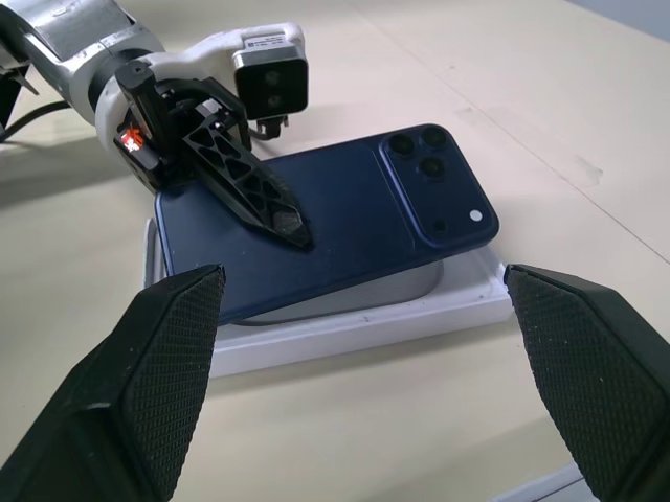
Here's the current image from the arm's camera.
[INFO] nearer to lens (the white tray seen at (345, 319) / point (197, 350)): point (197, 350)
[INFO] the white tray seen at (345, 319) to point (462, 122) straight line: 25.6 centimeters
[INFO] point (462, 122) depth (from camera): 37.9 centimeters
[INFO] sensor-to-point (273, 87) distance: 23.5 centimeters
